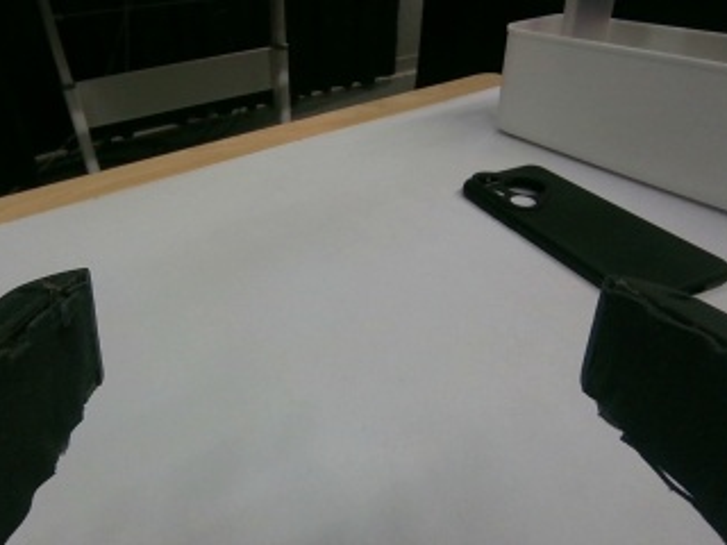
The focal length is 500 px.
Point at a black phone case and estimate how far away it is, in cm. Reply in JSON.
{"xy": [600, 239], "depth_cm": 31.4}
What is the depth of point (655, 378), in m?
0.075
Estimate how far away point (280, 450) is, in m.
0.212
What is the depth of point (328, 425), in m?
0.221
